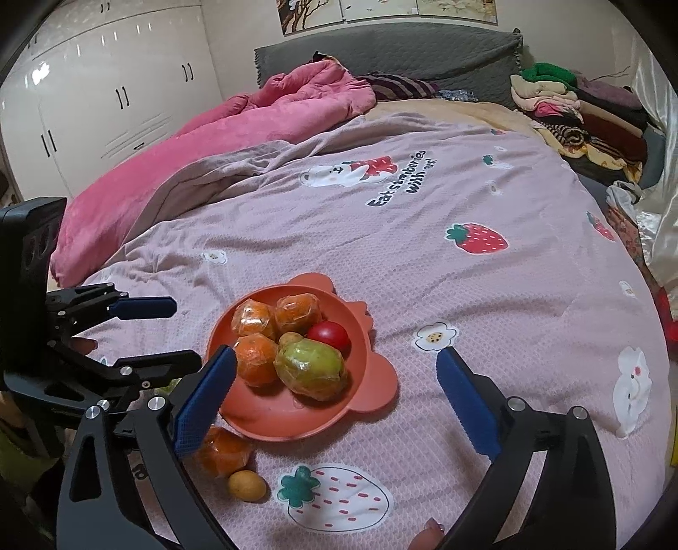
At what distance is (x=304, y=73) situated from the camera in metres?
1.126

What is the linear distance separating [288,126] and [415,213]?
47.5cm

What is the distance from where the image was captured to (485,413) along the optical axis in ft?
0.218

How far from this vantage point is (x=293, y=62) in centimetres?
151.2

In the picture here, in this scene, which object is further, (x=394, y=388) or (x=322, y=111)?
(x=322, y=111)

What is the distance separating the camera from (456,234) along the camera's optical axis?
27.6 cm

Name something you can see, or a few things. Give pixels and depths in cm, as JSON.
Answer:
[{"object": "small yellowish fruit", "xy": [247, 486], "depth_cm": 12.7}]

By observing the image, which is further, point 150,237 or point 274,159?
point 274,159

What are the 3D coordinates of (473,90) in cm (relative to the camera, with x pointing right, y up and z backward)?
(91.9, 126.4, -121.4)

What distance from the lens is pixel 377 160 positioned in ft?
1.489

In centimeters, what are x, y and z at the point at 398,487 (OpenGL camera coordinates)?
(4.0, -13.4, -12.3)

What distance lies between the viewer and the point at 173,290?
288 millimetres

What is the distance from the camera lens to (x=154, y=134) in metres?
1.687

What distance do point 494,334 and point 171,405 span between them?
0.214 m

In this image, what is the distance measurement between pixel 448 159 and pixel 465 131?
0.249m

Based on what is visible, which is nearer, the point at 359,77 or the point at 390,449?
the point at 390,449

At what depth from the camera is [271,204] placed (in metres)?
0.381

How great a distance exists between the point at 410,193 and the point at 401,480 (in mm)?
350
